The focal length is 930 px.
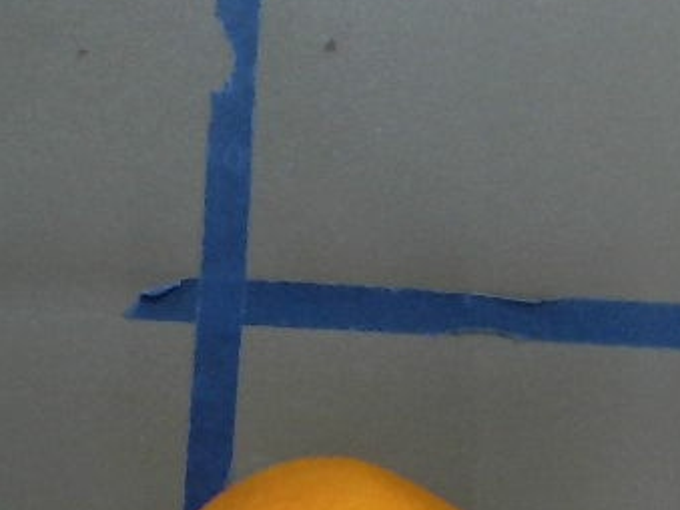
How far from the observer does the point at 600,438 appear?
212mm

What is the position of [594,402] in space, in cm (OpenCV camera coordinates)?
(5.4, 3.2, 21.2)

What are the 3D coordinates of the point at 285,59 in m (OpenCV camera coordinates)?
(-0.012, -0.043, 0.202)

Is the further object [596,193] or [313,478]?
[596,193]

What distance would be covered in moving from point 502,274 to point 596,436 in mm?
40

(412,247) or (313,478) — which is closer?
(313,478)

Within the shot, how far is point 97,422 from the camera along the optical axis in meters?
0.20

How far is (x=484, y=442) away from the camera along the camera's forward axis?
20.8 centimetres

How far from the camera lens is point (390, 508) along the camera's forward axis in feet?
0.54

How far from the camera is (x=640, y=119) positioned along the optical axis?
21.5cm

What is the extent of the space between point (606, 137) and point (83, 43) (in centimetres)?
11.8

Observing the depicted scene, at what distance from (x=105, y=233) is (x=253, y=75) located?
0.05 metres

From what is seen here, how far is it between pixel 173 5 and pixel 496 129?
7.6cm

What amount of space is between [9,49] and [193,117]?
0.04 m

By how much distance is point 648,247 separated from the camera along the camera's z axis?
0.21 meters

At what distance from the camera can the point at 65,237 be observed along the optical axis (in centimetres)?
19.4

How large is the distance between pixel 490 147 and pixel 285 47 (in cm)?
5.0

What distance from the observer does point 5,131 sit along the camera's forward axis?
19.3 centimetres

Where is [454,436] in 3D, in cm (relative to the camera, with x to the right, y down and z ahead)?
(2.4, 3.9, 20.7)

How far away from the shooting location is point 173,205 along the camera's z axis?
19.8cm

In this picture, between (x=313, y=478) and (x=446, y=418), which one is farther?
(x=446, y=418)
